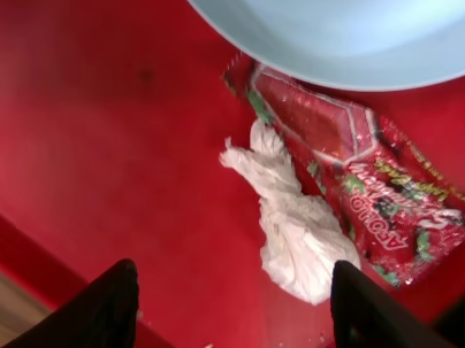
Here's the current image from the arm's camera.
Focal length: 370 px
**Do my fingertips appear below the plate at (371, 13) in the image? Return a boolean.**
True.

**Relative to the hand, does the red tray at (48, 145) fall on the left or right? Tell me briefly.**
The red tray at (48, 145) lies to the gripper's left.

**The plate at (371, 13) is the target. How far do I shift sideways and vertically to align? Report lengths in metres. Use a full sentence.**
The end effector points straight at the plate at (371, 13) after shifting 0.057 meters right and 0.055 meters up.

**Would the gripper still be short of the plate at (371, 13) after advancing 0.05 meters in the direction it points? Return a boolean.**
true

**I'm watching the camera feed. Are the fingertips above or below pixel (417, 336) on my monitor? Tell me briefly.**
In the picture, the fingertips are above pixel (417, 336).

